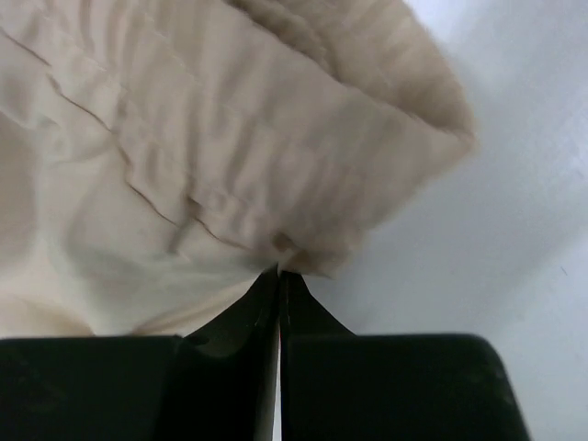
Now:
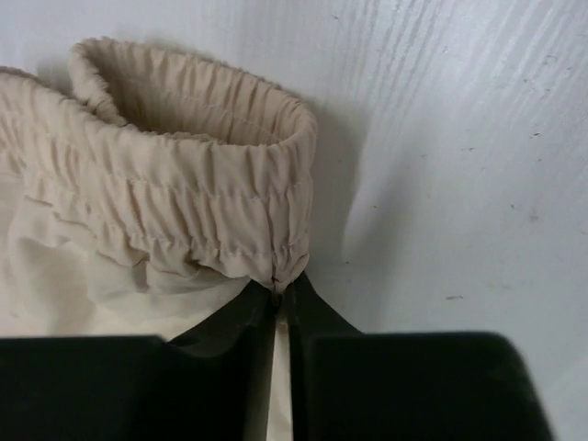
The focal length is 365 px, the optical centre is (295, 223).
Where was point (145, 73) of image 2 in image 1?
out of view
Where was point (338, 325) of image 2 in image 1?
on the gripper
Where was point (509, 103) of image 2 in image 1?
out of view
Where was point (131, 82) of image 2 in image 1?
out of view
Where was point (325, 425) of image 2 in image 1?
on the gripper
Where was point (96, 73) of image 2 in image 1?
out of view
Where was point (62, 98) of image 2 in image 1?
out of view
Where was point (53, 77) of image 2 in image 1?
out of view
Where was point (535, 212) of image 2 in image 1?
out of view
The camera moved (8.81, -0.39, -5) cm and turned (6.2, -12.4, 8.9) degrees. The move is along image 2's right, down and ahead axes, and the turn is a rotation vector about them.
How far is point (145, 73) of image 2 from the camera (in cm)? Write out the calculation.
In image 1: out of view, so can't triangulate
Depth by eye ≈ 12.8 cm
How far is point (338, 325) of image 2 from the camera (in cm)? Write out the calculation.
In image 1: it moves with the camera, so can't triangulate
Depth by eye ≈ 8.2 cm
